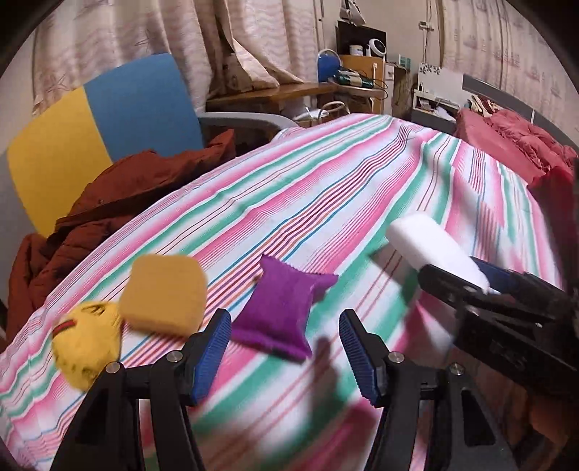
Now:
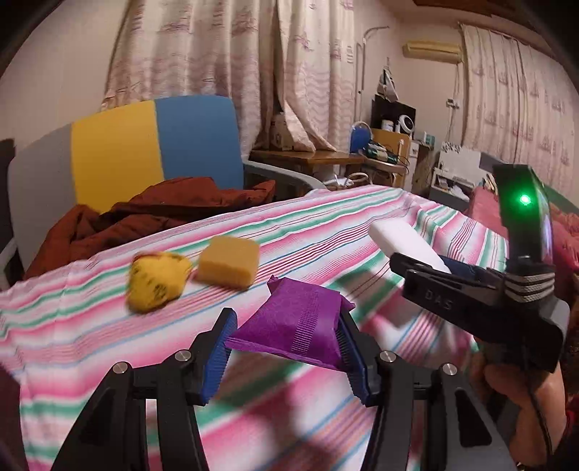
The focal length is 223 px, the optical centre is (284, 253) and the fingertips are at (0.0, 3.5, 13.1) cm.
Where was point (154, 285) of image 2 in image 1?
[79, 370]
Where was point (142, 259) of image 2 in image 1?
[57, 336]
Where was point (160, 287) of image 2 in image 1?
[87, 370]
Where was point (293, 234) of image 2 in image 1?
[256, 209]
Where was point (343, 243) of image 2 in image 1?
[332, 211]
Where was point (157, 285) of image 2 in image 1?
[82, 369]
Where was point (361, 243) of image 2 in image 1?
[358, 205]
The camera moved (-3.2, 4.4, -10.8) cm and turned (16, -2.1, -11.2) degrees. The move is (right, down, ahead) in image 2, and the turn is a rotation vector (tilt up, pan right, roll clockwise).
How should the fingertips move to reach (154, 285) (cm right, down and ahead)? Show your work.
In image 1: (79, 370)
Lens distortion: too large to triangulate
Depth ~ 18.0 cm
Right of the camera ~ -12.1 cm
Down from the camera ~ 3.0 cm
From the fingertips = (right, down, depth) - fingertips = (-12.1, 3.0, 18.0) - (0.0, 3.5, 13.1) = (-12.1, -0.5, 4.9) cm
Would closing now pinch that exact spot? no
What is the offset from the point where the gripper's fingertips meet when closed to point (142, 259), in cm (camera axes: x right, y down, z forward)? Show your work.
In image 1: (57, 336)
Lens distortion: too large to triangulate
Depth ~ 18.5 cm
Right of the camera ~ -13.8 cm
Down from the camera ~ 0.6 cm
From the fingertips = (right, down, depth) - fingertips = (-13.8, 0.6, 18.5) - (0.0, 3.5, 13.1) = (-13.8, -2.9, 5.4) cm
Would closing now pinch that exact spot? no
